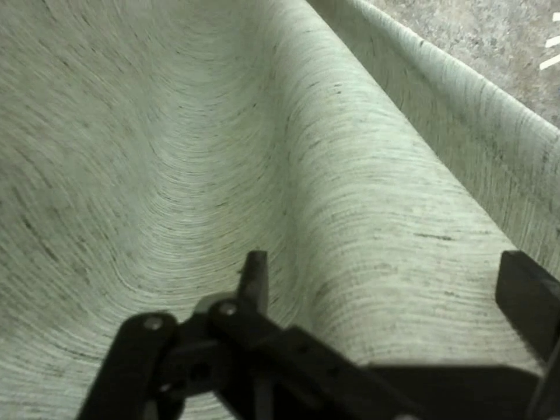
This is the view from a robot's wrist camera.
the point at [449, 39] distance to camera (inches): 54.4
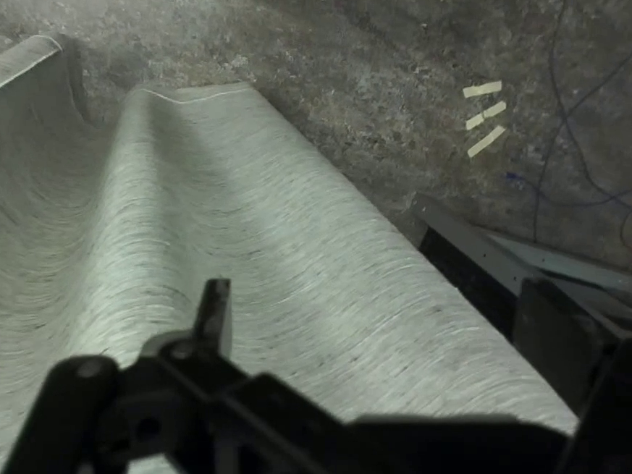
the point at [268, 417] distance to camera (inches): 3.5
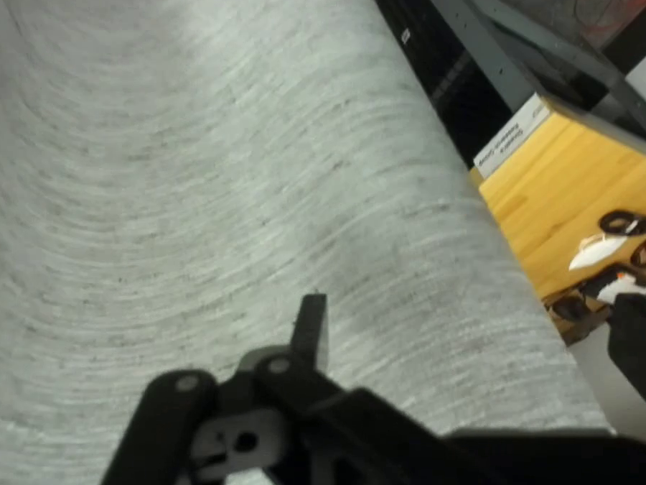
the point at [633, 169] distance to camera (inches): 39.2
